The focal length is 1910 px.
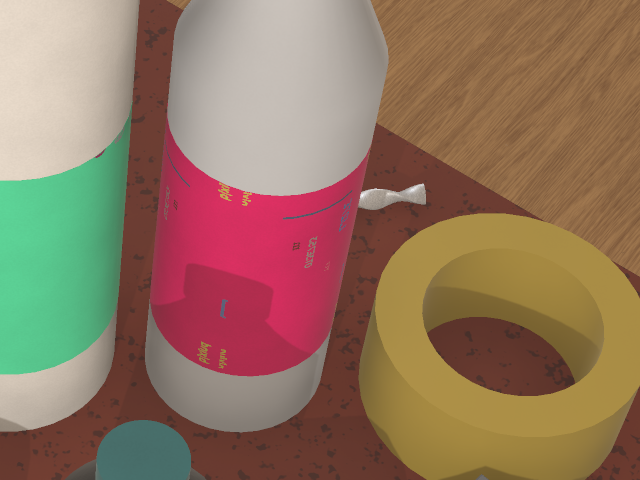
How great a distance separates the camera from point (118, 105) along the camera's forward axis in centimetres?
66.4

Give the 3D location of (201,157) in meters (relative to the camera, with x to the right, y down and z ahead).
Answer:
(-0.042, -0.029, 0.673)

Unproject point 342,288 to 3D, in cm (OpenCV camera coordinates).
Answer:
(1.0, 2.1, 84.5)

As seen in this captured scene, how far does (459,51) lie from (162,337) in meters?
1.321

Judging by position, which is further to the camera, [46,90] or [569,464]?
[569,464]

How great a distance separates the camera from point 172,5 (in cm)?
94.6

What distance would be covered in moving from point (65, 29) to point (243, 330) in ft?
0.558

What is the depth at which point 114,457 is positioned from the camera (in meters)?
0.605

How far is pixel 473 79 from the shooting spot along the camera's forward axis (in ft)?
6.643

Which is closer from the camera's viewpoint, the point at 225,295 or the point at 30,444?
the point at 225,295

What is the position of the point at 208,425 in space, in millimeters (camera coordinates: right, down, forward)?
(-46, 77, 788)

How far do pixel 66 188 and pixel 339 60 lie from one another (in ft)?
0.355

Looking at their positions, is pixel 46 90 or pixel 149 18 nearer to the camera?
pixel 46 90

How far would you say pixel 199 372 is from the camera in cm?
76.3

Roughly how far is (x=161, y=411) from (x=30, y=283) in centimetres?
11.1

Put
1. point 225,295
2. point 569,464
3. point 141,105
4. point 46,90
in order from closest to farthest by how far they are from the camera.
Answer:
1. point 46,90
2. point 225,295
3. point 569,464
4. point 141,105

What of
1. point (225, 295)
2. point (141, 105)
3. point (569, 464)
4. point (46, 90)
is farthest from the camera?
point (141, 105)

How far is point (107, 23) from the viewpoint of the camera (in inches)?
24.52

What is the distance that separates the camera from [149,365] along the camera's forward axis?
0.796 meters

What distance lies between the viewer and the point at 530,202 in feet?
6.309

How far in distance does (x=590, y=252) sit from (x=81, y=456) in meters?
0.231

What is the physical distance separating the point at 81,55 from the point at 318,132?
0.283 ft

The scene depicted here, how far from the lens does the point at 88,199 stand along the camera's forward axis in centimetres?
68.5
